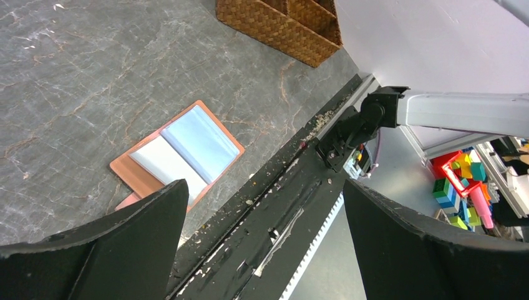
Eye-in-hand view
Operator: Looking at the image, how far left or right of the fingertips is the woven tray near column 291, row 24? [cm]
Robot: 4.6 centimeters right
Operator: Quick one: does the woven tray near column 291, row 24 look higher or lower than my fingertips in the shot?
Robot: higher
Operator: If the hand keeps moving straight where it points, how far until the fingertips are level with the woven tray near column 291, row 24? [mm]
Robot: approx. 425 millimeters
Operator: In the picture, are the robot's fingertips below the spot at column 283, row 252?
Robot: no
